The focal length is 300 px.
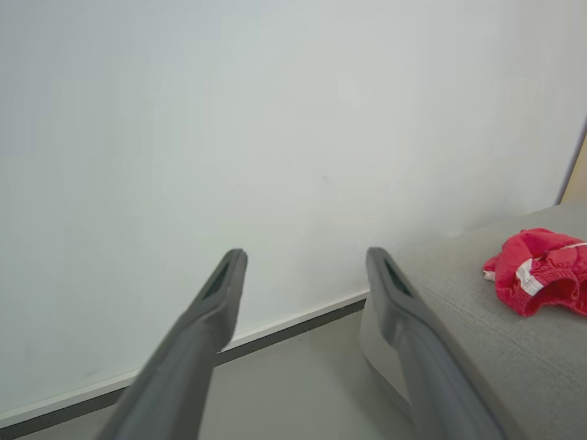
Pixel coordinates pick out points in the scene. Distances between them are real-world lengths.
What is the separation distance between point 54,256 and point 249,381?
48.6 centimetres

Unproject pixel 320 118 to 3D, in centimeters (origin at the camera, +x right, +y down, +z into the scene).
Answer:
(5.8, -21.7, 64.5)

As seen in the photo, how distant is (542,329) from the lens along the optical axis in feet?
1.295

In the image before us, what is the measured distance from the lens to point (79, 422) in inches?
23.00

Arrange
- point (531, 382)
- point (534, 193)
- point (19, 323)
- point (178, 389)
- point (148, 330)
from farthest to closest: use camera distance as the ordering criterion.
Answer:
point (534, 193), point (148, 330), point (19, 323), point (531, 382), point (178, 389)

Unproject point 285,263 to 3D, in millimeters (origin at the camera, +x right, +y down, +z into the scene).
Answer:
(-18, 109, 736)

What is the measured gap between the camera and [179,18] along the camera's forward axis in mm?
467

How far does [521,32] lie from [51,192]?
123.3cm

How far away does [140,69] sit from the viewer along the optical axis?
0.466 m

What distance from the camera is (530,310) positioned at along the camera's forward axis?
1.350 feet

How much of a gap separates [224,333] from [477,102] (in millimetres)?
1046

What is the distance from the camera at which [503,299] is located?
42.5cm

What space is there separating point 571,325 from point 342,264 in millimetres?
516

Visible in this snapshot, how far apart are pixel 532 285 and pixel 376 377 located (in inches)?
15.30

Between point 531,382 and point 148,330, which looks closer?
point 531,382

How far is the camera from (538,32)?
89.6 centimetres

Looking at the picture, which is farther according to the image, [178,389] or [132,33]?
[132,33]

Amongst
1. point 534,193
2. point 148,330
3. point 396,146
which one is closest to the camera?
point 148,330

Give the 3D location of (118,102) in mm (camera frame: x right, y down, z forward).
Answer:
(-269, -181, 467)

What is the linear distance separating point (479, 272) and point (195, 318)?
0.564m

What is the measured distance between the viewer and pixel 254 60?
54.2 centimetres

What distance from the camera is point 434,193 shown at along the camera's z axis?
93.1 cm

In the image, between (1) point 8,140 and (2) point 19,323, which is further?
(2) point 19,323
